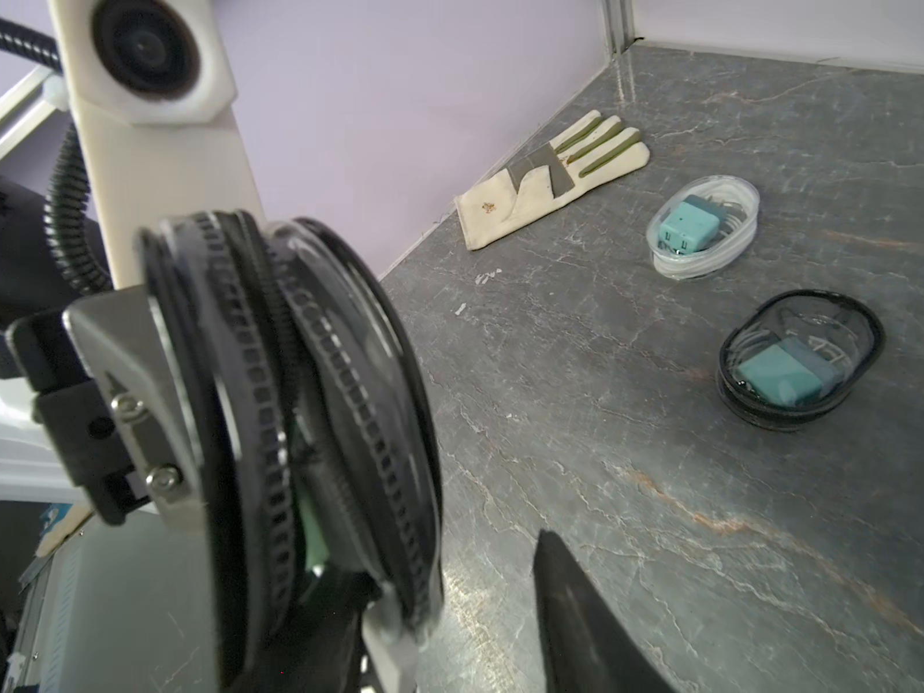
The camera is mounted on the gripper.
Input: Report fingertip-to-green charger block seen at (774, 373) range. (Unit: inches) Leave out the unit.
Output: 12.0
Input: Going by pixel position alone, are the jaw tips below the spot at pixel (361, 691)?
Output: no
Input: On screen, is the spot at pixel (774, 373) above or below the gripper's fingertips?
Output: above
